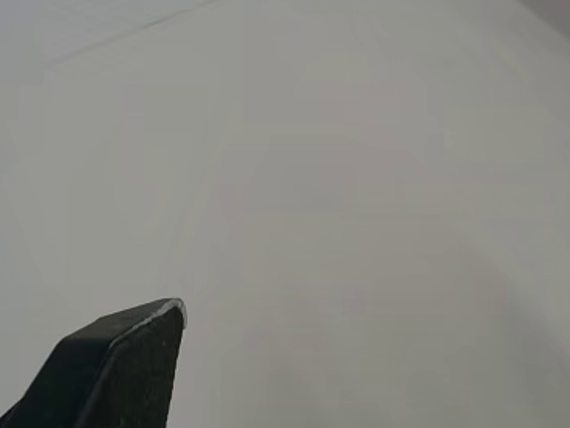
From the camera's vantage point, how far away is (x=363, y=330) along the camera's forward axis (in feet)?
0.581

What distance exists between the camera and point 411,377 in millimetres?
165

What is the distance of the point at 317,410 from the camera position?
0.535 feet

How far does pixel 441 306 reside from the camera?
0.582 ft

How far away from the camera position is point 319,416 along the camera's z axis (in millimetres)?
162

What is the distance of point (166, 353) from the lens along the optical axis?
92 mm
